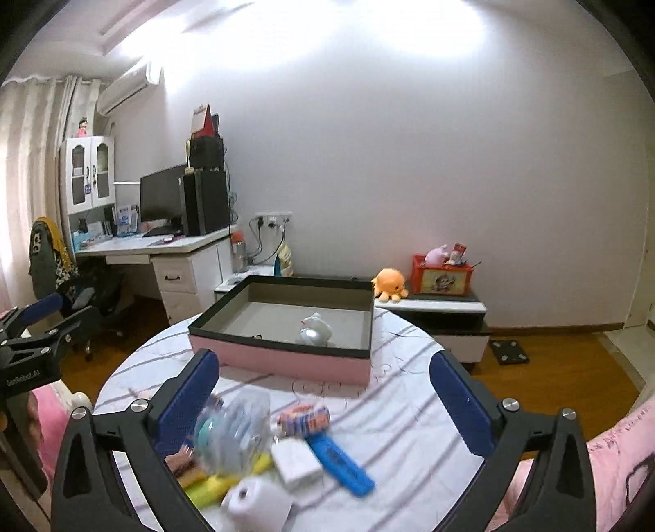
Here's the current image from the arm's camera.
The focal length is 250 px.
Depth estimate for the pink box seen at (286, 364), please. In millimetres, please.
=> ~328 mm.
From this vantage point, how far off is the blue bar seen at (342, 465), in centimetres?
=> ~19.5 cm.
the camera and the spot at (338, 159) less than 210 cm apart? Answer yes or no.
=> Yes.
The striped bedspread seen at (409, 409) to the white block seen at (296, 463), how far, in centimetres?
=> ~15.0 cm.
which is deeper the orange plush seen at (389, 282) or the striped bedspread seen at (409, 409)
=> The orange plush.
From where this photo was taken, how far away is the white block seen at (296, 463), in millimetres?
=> ~192 mm.
